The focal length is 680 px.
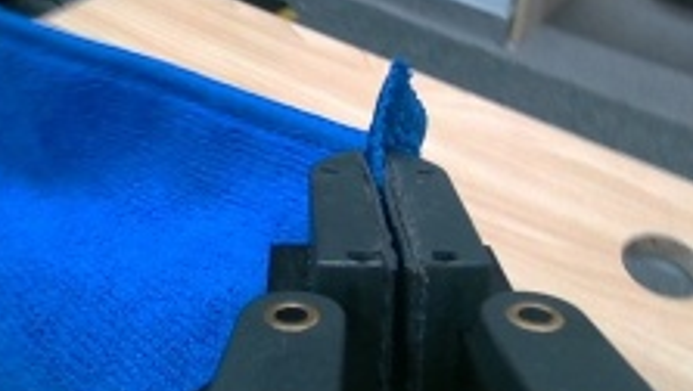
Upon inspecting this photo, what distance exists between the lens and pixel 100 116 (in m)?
0.151

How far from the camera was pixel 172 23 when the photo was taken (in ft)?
1.992

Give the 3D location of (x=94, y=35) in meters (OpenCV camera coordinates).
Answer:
(-0.227, -0.144, 0.590)

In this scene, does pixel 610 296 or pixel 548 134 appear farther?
pixel 548 134

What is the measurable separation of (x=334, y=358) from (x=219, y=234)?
0.075 metres

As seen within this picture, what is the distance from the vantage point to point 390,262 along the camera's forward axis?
7.8 cm

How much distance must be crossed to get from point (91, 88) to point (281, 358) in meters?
0.112

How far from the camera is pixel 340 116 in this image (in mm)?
512

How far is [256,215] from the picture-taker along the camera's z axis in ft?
0.432

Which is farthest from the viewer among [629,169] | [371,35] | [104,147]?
[371,35]

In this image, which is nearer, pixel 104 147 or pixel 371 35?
pixel 104 147

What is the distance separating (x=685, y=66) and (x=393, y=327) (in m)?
1.726

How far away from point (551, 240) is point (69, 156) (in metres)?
0.334

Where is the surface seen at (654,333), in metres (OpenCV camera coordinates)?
(0.167, 0.075, 0.380)

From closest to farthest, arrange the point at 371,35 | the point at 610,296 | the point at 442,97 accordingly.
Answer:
the point at 610,296
the point at 442,97
the point at 371,35

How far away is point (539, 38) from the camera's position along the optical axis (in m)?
1.667

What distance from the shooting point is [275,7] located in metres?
1.773

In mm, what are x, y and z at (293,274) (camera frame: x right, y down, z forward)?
(-7, 10, 89)

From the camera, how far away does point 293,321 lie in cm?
7.1

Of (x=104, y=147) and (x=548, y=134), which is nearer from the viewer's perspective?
(x=104, y=147)

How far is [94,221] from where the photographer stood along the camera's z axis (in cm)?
14.8
